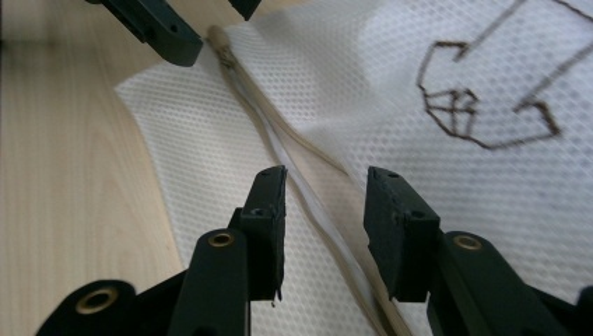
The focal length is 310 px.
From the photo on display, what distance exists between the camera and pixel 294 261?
0.510 feet

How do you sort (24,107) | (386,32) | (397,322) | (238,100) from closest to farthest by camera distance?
(397,322) < (386,32) < (238,100) < (24,107)

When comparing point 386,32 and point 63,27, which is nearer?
point 386,32

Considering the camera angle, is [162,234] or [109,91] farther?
[109,91]

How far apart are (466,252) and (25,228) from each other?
9.20 inches

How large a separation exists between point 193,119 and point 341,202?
11.5cm

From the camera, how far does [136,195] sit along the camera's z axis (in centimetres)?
18.5

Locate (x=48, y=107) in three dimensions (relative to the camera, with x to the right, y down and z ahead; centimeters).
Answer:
(-19.0, -4.6, 23.1)

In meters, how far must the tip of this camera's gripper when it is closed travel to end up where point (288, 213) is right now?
0.060

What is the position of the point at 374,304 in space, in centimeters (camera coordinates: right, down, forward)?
(3.6, 6.4, 14.1)

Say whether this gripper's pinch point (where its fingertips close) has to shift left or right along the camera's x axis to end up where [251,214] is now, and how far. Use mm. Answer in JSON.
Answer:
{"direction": "left", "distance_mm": 20}

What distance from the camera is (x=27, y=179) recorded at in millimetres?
200

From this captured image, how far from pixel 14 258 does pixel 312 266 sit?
0.172m

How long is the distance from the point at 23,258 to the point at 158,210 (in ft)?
0.267

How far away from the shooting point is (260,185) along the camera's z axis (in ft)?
0.288

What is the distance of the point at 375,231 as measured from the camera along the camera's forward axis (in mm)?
85

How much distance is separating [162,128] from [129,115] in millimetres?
32

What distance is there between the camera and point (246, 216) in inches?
2.87

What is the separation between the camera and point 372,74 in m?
0.164

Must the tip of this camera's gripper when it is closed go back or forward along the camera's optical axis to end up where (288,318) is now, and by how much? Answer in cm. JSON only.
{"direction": "forward", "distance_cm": 3.1}

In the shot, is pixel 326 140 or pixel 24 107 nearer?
pixel 326 140

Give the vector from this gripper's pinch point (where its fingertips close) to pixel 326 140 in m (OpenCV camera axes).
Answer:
(0.009, -0.022, 0.062)

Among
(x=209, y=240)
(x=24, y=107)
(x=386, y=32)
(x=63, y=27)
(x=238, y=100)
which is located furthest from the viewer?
(x=63, y=27)

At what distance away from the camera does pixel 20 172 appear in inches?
8.03

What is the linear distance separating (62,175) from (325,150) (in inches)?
6.80

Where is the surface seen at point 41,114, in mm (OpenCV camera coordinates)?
(-193, -41, 228)

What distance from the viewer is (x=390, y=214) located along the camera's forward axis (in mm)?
74
